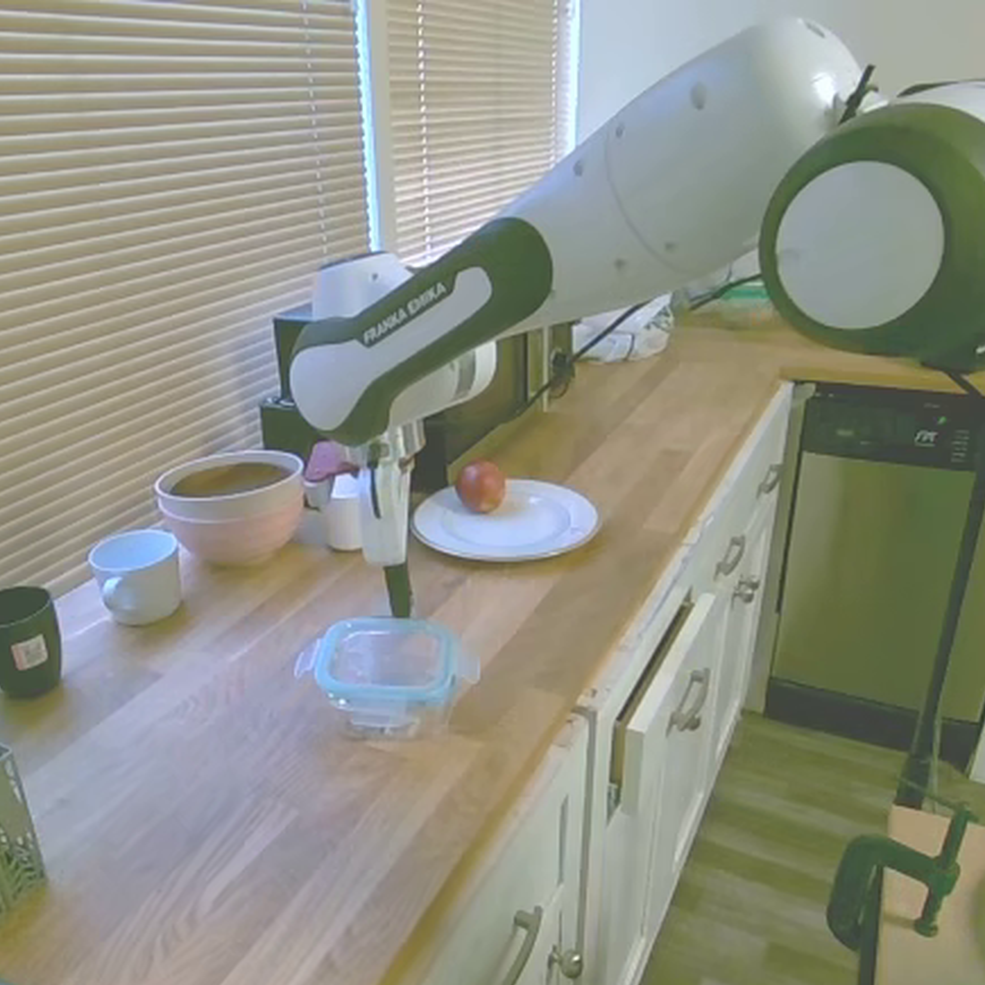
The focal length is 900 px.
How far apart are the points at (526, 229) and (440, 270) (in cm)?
6.2
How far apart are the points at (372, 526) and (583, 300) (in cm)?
29.6
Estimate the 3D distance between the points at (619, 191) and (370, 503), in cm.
34.4
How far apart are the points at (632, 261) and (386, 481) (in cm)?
31.1
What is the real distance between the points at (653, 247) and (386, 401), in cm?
21.4
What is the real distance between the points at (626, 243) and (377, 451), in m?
0.328
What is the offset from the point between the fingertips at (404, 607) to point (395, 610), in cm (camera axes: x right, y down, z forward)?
-0.9, 0.2, -0.8
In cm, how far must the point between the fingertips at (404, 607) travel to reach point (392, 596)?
2.4
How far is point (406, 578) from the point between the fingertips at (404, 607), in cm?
4.4
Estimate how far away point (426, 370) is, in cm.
60.7
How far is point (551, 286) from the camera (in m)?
0.538
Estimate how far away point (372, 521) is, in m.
0.773
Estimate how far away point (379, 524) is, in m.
0.773
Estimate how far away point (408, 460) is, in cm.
83.5
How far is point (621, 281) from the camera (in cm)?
53.3
